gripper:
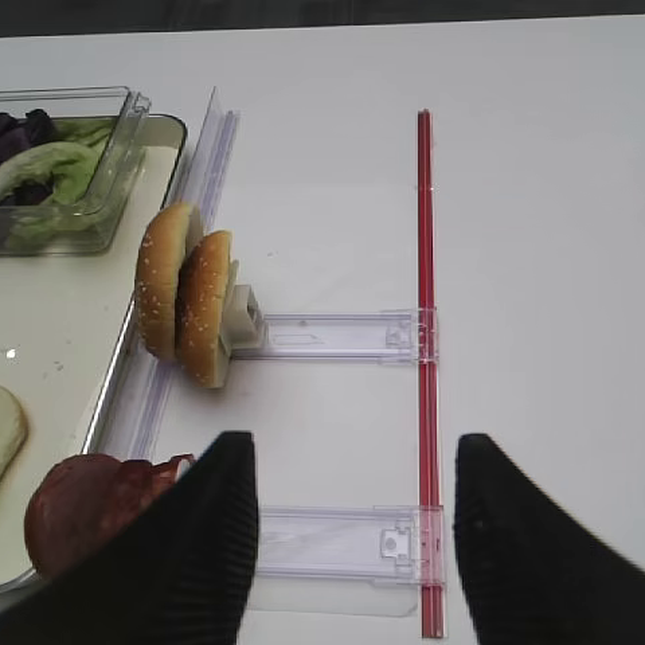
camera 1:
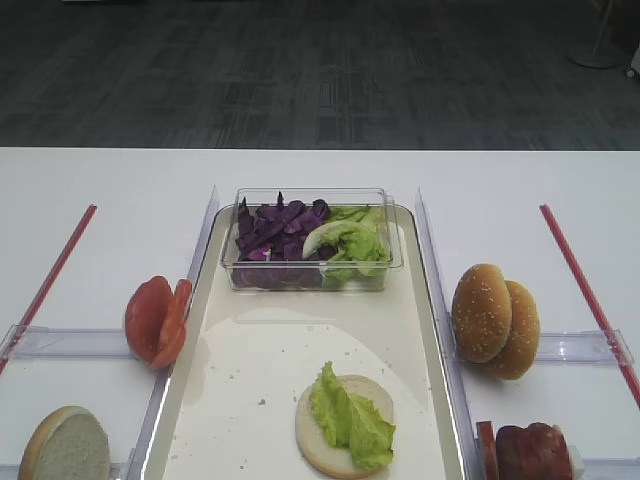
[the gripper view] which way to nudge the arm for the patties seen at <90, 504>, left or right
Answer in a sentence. Relative to my fingers, the patties seen at <90, 504> are on my left.
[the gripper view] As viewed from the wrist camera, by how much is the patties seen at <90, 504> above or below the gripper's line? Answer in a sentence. The TCP, moving up or down in the tool frame to center on the patties seen at <90, 504>, needs to go 12.2cm down.
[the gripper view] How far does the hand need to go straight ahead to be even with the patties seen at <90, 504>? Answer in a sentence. The forward offset of the patties seen at <90, 504> from the gripper's fingertips along the gripper's pointing direction is 14.8cm.
